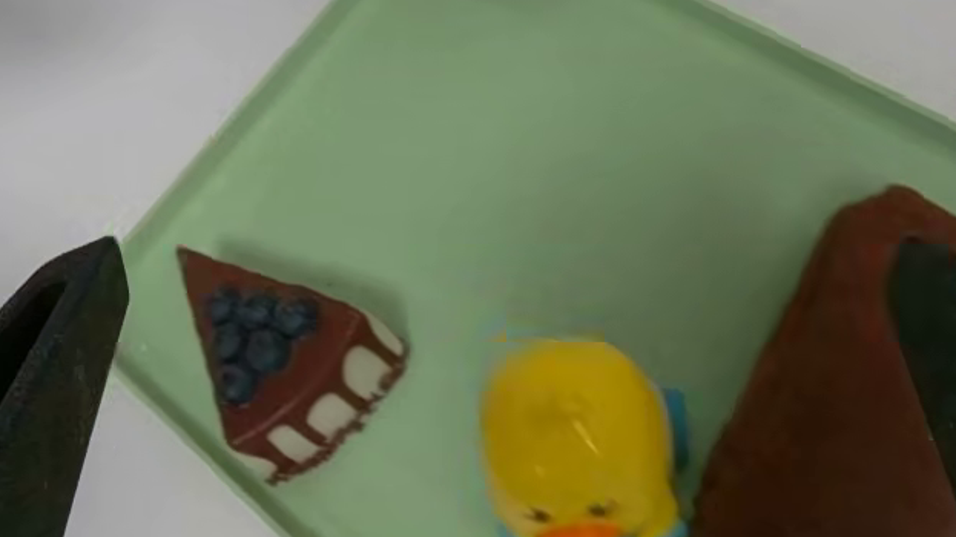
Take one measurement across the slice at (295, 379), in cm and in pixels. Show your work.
Real size ≈ 8.1 cm
Edges: (189, 298), (358, 428)
Apparent size = √((358 - 189)² + (428 - 298)²) = 213 px
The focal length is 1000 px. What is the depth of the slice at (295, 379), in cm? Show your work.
Depth = focal length · real size / apparent size = 1000 · 8.1 / 213 = 38.0 cm
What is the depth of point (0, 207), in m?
0.492
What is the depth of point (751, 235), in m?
0.371
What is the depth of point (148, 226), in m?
0.450
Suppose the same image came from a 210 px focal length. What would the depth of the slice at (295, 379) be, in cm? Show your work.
Depth = focal length · real size / apparent size = 210 · 8.1 / 213 = 8.0 cm
